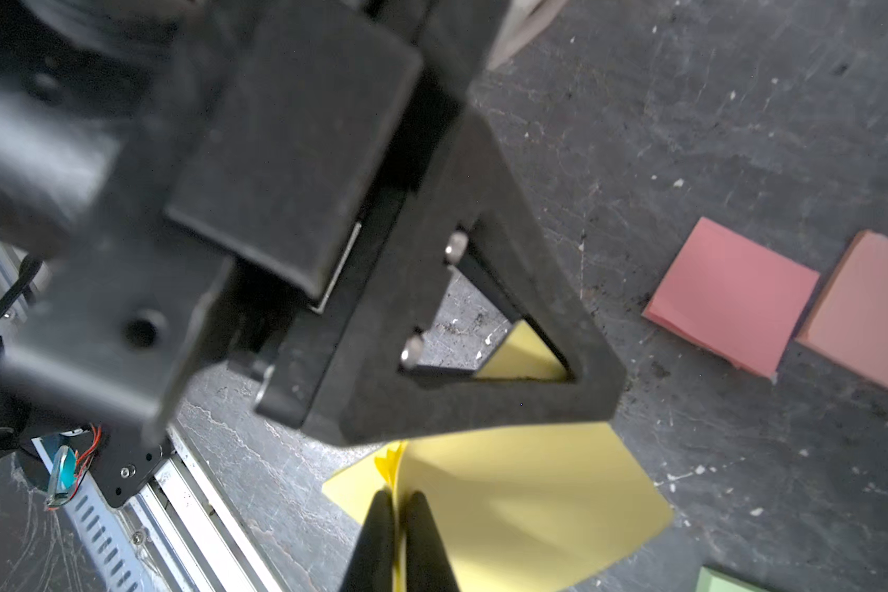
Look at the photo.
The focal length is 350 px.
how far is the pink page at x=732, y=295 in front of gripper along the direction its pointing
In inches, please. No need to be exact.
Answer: approximately 6 inches
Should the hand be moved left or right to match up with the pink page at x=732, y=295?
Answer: right
